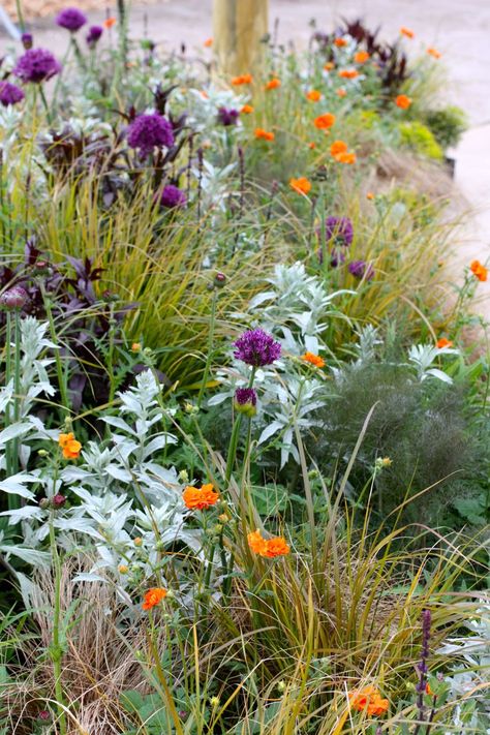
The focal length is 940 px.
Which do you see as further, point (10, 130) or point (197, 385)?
point (10, 130)

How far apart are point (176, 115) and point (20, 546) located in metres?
3.04

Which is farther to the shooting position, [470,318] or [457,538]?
[470,318]

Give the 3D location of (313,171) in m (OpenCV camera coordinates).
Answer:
(0.32, -0.92, 4.41)

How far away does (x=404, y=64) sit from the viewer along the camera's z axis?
6926 mm

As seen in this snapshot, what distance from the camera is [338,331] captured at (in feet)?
11.3

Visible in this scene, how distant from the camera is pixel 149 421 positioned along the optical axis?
2547mm

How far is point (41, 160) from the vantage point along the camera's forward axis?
412 centimetres

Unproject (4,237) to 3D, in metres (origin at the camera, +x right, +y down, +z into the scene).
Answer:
(-0.83, -0.45, 3.28)

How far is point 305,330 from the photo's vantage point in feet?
9.64

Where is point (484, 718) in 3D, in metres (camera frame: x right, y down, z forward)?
(0.51, 0.75, 2.01)

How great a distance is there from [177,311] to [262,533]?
936 millimetres

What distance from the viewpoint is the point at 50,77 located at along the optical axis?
4082 mm

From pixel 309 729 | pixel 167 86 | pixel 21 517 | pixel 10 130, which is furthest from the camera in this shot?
pixel 167 86

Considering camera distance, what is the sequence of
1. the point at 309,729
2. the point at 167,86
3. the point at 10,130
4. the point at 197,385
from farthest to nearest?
the point at 167,86
the point at 10,130
the point at 197,385
the point at 309,729

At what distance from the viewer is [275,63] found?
6.86 metres

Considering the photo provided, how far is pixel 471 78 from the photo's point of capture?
29.2ft

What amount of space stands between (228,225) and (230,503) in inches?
60.0

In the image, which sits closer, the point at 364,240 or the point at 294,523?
the point at 294,523

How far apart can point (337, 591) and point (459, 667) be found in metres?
0.39

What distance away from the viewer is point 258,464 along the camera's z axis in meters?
2.72

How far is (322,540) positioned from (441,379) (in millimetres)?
751

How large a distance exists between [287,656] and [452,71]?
7.88 metres
